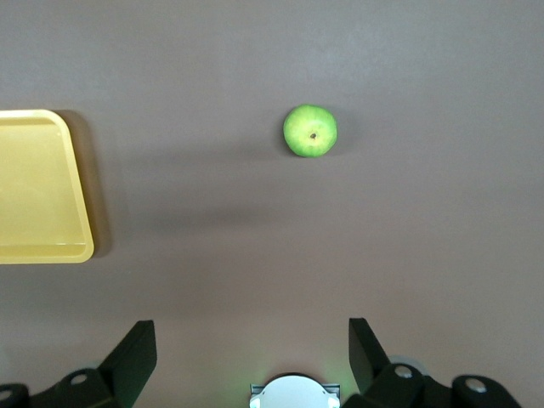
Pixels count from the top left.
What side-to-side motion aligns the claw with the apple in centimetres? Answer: Right 6.2 centimeters.
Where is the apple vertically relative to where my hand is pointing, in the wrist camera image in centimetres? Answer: Up 13.5 centimeters.
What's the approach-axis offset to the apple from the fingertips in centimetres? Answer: Approx. 30.5 centimeters.
